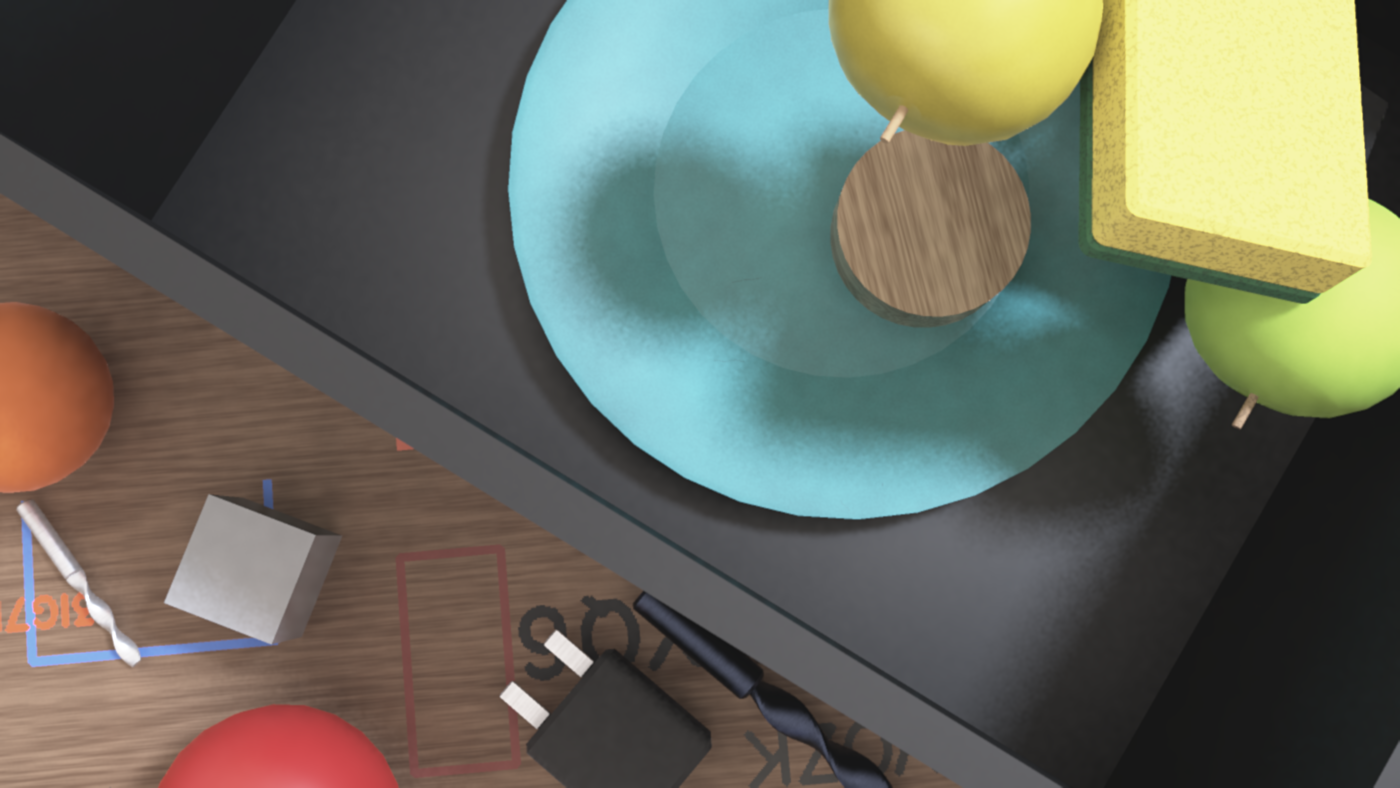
Q: width check, the block at column 253, row 569 vs 3 centimetres: is it wider
a) No
b) Yes
A: b) Yes
Q: Tell me the distance between the camera and the block at column 253, row 569.
a) 76.7 centimetres
b) 47.4 centimetres
A: b) 47.4 centimetres
